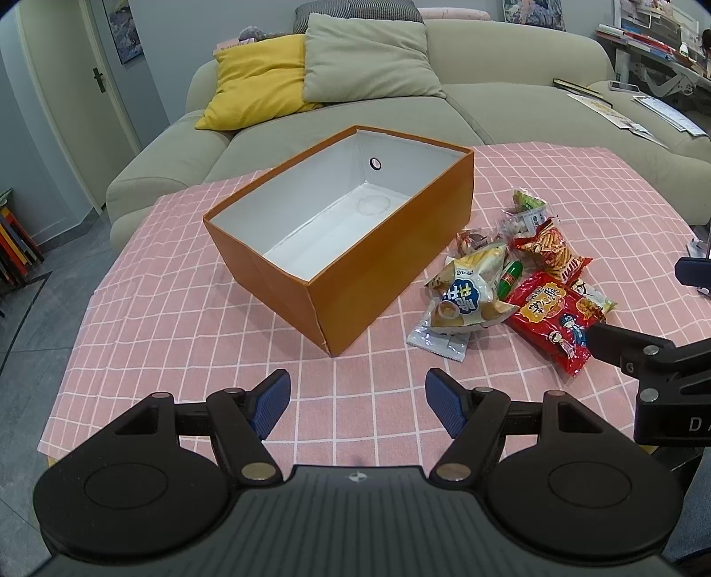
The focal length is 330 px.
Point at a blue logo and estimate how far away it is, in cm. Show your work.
Position in the image: (465, 295)
Opposite edges: (451, 285), (478, 307)
Size in the image = √((478 - 451)² + (307 - 285)²) = 35 px
True size ≈ 3.3 cm
Depth = focal length × true size / size in the image = 330 × 3.3 / 35 = 31.1 cm
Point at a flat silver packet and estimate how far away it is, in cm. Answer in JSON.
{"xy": [438, 339], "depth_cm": 34.1}
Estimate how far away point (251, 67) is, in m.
0.923
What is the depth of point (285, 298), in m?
0.328
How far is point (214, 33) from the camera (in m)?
1.025
